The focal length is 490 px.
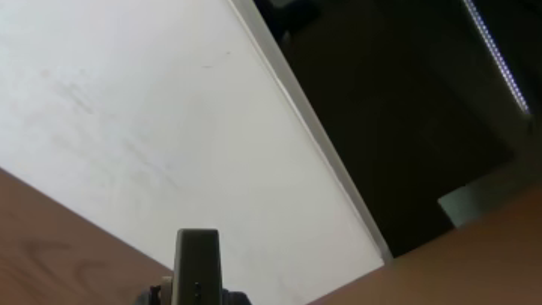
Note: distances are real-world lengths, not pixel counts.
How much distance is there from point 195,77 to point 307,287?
2.559 ft

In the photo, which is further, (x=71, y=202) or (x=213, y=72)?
(x=71, y=202)

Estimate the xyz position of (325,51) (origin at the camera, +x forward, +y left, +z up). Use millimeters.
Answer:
(861, -90, 174)

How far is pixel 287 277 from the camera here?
3.790 ft

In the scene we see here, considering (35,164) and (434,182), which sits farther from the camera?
(434,182)

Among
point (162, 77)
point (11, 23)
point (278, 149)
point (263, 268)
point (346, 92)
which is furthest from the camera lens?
point (263, 268)

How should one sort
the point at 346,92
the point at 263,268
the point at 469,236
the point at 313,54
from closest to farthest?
the point at 313,54
the point at 346,92
the point at 263,268
the point at 469,236

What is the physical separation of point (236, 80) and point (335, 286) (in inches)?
31.61

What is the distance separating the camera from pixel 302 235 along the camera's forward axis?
1.02m

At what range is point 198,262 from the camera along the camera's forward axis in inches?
3.66

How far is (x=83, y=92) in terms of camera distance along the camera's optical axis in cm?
56.5

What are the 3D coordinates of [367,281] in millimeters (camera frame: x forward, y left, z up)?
(1254, -231, -319)

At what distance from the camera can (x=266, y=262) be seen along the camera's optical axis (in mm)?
1062

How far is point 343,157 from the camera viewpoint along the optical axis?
1.05m

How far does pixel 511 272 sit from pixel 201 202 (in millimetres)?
722

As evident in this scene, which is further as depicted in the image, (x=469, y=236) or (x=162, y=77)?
(x=469, y=236)

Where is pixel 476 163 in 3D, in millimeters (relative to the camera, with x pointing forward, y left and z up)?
(1288, -503, -25)

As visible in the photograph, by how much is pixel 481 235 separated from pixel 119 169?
873mm

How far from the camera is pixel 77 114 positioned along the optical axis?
58.4 cm

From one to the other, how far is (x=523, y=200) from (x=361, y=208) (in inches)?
15.85

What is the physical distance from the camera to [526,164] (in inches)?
50.20

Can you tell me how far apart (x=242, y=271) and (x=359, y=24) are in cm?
55.3

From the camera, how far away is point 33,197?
2.077 feet
